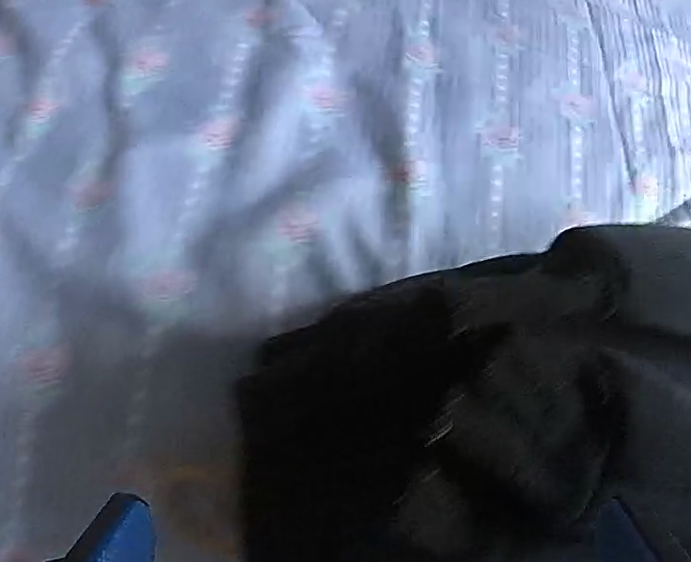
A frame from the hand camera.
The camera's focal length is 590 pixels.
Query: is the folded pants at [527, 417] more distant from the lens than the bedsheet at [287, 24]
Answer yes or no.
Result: no
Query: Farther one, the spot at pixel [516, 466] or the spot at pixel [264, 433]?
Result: The spot at pixel [264, 433].
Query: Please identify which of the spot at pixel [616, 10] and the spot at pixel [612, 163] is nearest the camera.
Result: Pretty sure it's the spot at pixel [612, 163].
